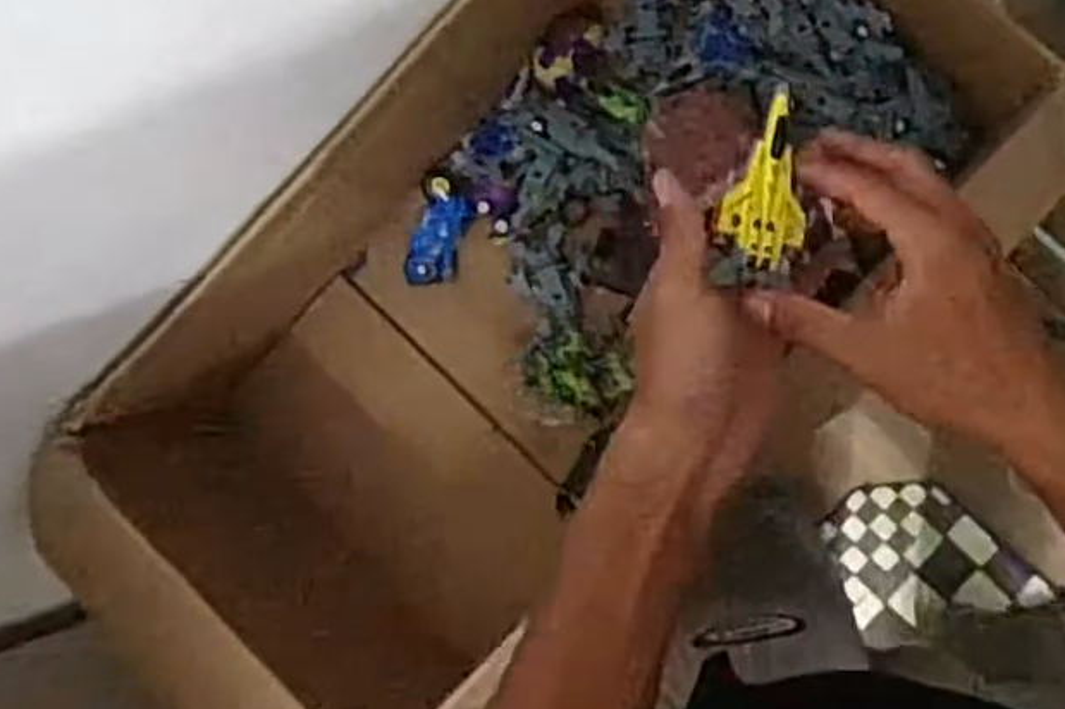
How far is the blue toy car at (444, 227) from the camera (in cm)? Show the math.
Edge pixels: (444, 182), (410, 285)
Actual size ≈ 7.7 cm
Size in pixels = √((444 − 410)² + (285 − 182)²) = 108 px
Focal length ≈ 1100 px
Distance = focal length × actual size ÷ size in pixels = 1100 × 7.7 ÷ 108 = 78.4 cm
